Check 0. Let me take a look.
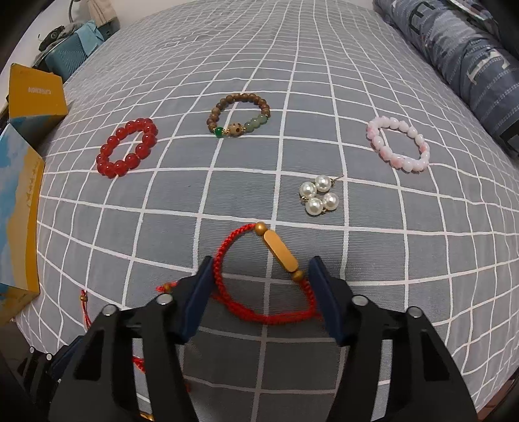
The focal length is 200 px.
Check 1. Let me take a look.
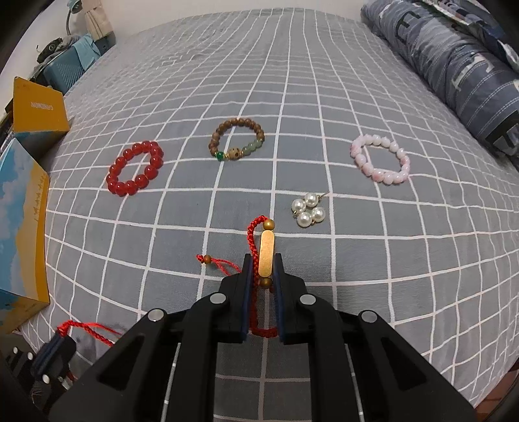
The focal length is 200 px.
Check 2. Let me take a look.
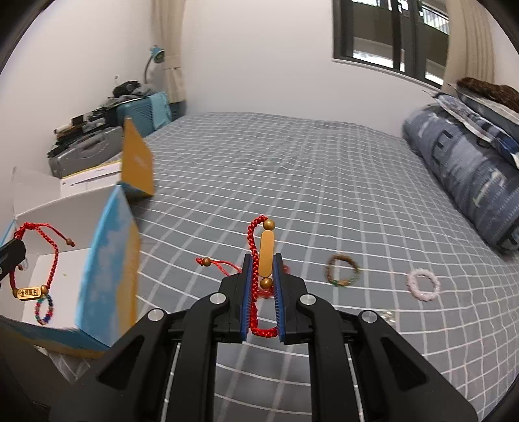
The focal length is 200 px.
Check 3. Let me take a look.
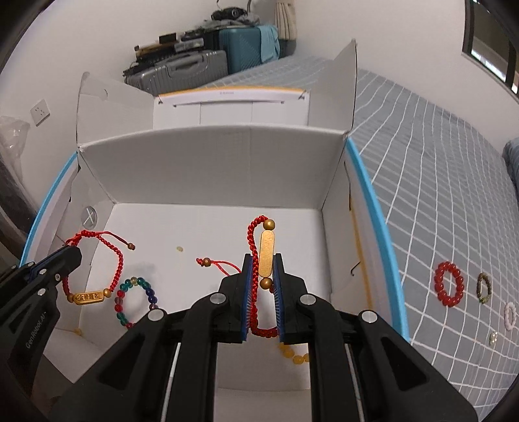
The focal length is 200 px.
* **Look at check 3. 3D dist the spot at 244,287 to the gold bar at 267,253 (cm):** 3
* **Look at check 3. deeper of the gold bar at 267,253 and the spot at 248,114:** spot at 248,114
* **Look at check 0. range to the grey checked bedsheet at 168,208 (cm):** 13
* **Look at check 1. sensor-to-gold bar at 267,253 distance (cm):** 12
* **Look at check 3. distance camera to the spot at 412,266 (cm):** 21
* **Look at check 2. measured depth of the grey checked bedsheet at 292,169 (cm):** 61
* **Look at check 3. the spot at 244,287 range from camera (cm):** 9
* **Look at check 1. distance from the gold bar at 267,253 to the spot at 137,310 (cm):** 11
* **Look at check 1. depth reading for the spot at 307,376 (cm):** 10
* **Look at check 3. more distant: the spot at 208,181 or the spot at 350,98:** spot at 208,181
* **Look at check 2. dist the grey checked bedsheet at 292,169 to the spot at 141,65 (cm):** 135
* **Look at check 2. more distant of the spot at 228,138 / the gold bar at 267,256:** spot at 228,138
